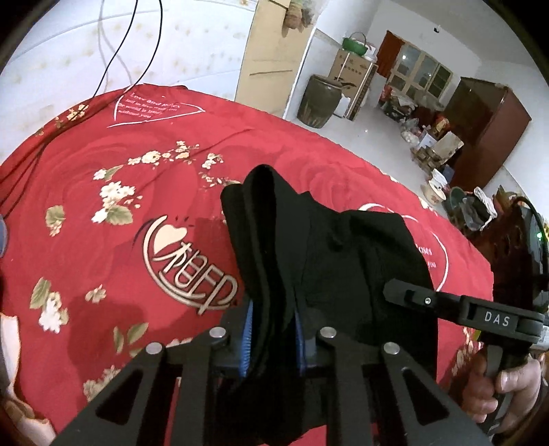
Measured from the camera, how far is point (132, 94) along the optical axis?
323 mm

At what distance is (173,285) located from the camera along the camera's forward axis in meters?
0.175

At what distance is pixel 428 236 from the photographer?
12.21 inches

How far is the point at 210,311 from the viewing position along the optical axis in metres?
0.172

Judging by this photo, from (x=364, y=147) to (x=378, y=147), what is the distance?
30.6 centimetres

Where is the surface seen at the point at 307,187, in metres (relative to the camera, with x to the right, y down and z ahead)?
(0.052, -0.067, 0.292)

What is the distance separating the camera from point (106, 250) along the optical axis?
0.555ft

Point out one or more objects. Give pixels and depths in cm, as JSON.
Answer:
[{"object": "black pants", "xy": [329, 261], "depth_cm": 15.6}, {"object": "red bedspread", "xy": [137, 192], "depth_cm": 21.8}]

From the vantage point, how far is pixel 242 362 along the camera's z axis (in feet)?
0.198

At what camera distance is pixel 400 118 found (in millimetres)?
3350

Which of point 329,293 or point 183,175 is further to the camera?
point 183,175

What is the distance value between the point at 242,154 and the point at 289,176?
80 mm

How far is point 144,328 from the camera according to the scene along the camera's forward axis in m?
0.145

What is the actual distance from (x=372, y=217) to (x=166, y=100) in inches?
19.17

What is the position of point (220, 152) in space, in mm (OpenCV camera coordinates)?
(-75, -123, 291)

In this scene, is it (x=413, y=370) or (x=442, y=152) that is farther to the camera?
(x=442, y=152)

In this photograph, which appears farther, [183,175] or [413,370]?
[183,175]

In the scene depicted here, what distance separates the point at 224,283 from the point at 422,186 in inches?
94.25
